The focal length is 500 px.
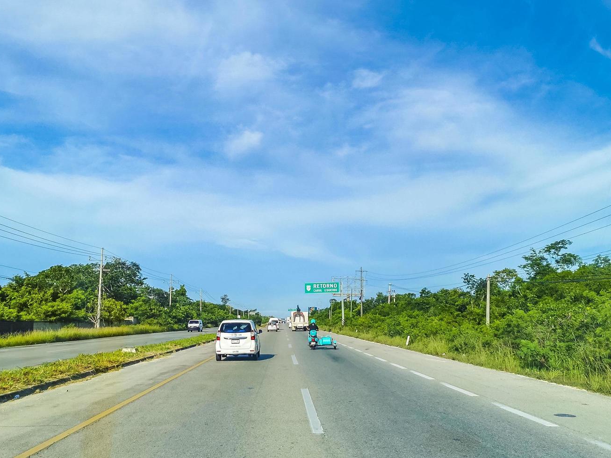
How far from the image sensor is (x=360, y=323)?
238ft

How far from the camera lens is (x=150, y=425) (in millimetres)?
7967

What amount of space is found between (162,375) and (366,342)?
27.7 metres

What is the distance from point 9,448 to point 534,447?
6892 millimetres

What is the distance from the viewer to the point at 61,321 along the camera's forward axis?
5490 cm

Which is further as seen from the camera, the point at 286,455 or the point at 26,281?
the point at 26,281

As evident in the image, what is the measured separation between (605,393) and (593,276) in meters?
39.1

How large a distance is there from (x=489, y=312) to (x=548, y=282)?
15.1 m

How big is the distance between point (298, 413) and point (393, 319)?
43.5 metres

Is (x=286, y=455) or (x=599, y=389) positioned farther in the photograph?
(x=599, y=389)

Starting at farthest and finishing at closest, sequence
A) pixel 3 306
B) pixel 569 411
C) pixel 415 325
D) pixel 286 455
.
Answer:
pixel 3 306 → pixel 415 325 → pixel 569 411 → pixel 286 455

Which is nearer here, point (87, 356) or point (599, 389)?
point (599, 389)

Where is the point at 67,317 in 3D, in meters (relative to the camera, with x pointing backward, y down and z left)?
(-55.32, 10.02, 27.09)

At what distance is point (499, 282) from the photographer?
5346cm

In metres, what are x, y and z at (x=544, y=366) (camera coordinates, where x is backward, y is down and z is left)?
(-16.95, 4.58, -7.95)

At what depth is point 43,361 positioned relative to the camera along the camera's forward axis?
66.3ft

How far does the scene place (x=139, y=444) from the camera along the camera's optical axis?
6.68m

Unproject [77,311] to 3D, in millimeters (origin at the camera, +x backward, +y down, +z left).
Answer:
(-59452, 10070, 27826)

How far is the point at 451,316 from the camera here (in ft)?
156

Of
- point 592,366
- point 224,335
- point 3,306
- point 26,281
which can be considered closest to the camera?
point 592,366

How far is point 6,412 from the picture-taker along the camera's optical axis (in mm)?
9188

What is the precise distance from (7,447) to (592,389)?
12269 mm

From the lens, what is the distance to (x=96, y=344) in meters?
35.5
